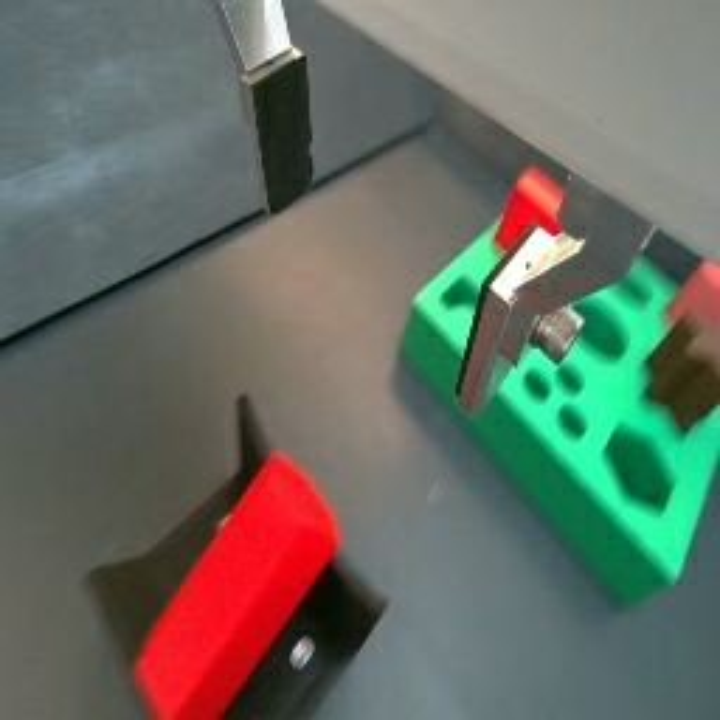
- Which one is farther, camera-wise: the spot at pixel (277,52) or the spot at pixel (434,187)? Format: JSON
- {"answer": "spot at pixel (434,187)"}
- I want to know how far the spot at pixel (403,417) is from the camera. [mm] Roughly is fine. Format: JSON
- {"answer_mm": 362}
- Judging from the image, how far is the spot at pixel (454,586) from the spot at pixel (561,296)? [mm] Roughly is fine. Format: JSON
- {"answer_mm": 240}
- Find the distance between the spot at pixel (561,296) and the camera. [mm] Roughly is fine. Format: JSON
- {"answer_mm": 102}
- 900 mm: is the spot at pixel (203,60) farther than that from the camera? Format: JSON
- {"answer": false}
